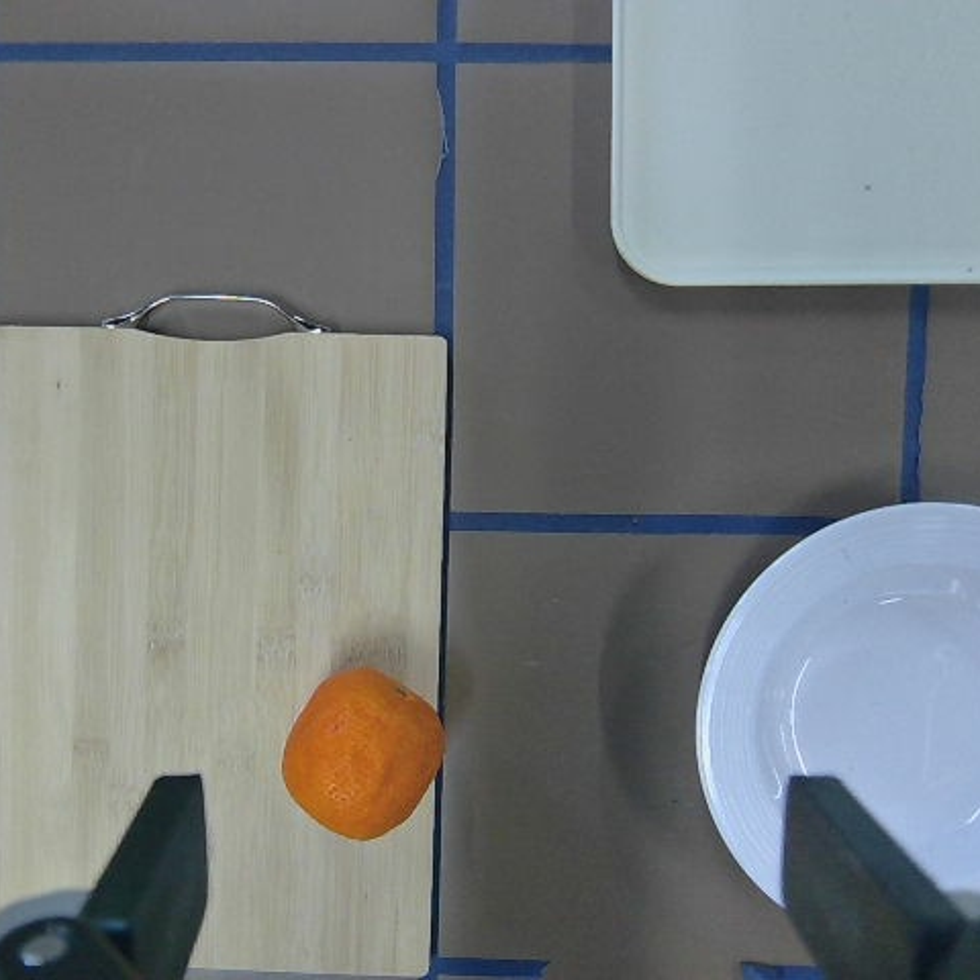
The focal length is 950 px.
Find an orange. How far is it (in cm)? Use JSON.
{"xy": [364, 750], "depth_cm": 42.6}
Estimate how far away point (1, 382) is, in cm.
48.7
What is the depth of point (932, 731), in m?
0.49
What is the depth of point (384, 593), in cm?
48.7
